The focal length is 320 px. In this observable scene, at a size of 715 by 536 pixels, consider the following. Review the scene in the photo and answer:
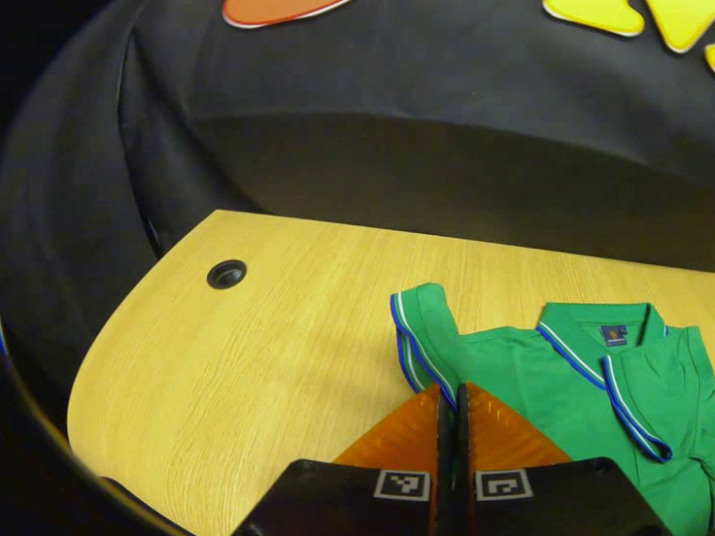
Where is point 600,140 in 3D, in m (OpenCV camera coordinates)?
(0.248, -0.162, 0.230)

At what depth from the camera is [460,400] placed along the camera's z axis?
0.396 feet

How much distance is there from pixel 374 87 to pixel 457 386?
0.33 metres

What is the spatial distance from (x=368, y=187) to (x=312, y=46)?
0.737 ft

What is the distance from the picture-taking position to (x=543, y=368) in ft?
0.73

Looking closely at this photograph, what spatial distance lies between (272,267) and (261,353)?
0.435ft

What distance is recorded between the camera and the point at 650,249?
0.960 feet

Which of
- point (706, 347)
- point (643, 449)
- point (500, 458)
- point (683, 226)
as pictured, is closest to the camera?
point (500, 458)

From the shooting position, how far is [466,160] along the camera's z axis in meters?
0.32

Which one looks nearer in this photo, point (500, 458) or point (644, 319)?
point (500, 458)

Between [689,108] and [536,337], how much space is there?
1.173 ft

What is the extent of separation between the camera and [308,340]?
29.3 cm

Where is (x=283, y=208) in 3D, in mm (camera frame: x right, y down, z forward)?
(-118, -99, 460)

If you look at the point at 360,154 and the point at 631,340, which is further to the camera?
the point at 360,154

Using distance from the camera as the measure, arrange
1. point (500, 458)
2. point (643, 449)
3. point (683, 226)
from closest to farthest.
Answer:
point (500, 458) → point (643, 449) → point (683, 226)

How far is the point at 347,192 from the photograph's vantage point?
1.323ft

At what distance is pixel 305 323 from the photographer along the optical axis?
30.8 cm

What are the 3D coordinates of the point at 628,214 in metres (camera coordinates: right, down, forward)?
(0.332, -0.079, 0.274)

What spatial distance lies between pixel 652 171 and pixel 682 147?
59 mm

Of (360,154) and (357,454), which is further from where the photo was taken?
(360,154)

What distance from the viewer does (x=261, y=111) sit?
354 millimetres

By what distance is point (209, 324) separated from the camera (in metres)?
0.32

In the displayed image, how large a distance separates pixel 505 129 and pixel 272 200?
34.1 centimetres
